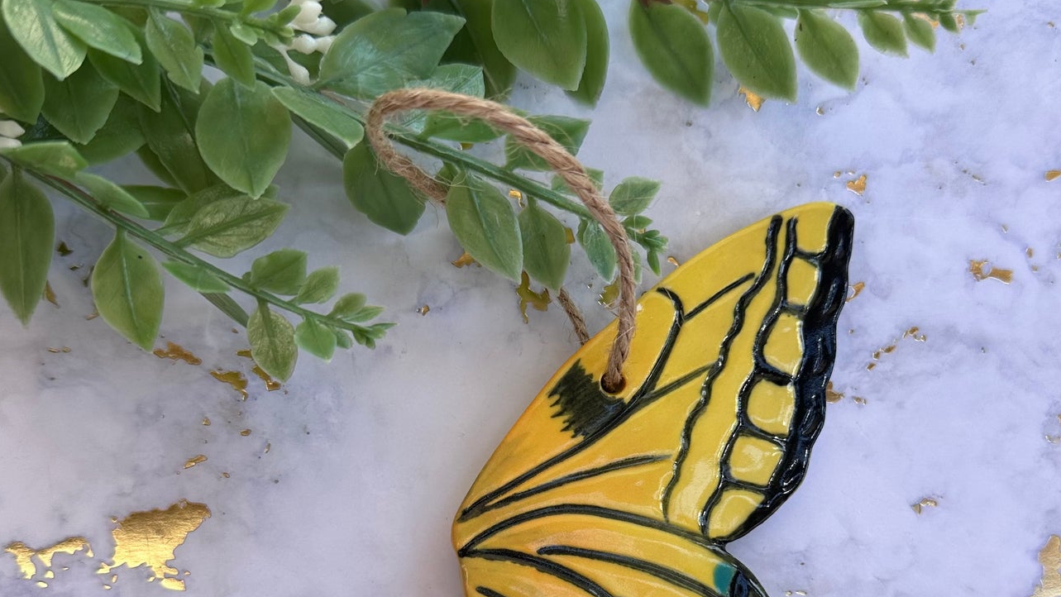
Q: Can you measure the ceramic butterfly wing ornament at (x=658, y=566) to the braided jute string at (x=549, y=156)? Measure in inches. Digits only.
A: 2.8
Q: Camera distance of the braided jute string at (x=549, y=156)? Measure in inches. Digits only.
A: 7.8
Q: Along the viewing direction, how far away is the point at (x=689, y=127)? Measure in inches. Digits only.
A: 9.8
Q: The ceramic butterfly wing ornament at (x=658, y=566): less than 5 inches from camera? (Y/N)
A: N
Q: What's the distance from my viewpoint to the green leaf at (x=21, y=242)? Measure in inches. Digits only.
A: 7.9
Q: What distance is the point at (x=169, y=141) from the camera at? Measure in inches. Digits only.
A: 8.2
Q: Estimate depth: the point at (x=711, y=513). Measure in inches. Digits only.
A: 9.1
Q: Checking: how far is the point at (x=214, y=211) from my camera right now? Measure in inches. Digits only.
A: 7.9
